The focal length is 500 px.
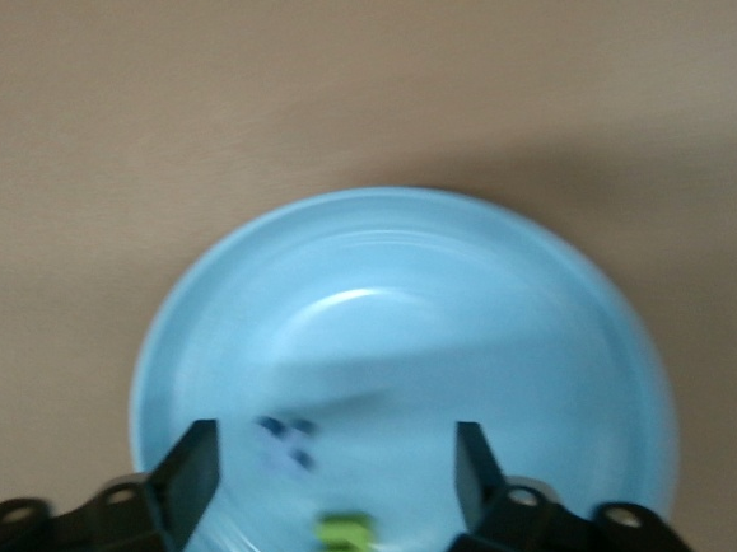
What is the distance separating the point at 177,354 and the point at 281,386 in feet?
0.144

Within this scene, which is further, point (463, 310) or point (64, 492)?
point (64, 492)

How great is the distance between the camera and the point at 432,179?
0.192m

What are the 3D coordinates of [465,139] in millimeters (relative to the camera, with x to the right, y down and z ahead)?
(37, -53, 189)

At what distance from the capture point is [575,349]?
18.6cm

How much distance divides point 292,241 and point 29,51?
0.136m

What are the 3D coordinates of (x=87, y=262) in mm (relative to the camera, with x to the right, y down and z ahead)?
(-122, -6, 212)

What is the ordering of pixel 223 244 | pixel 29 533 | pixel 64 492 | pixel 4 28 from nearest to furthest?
pixel 29 533 → pixel 223 244 → pixel 4 28 → pixel 64 492

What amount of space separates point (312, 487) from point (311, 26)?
189mm

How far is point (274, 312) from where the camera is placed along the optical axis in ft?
0.657

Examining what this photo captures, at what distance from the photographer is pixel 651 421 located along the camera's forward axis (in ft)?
0.571

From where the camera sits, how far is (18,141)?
0.206 meters

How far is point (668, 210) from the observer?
0.609 ft

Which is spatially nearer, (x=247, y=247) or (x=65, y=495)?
(x=247, y=247)

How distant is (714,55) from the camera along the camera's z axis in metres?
0.176

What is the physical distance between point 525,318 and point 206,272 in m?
0.121

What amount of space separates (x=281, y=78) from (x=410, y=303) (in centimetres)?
10.2

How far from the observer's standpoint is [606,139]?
18.4cm

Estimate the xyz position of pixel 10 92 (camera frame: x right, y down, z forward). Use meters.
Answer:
(-0.149, -0.077, 0.203)

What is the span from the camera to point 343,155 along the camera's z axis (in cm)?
19.4

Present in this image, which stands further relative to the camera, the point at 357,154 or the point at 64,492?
the point at 64,492

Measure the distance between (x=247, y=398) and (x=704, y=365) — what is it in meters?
0.185

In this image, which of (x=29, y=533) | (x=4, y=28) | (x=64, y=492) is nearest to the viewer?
(x=29, y=533)
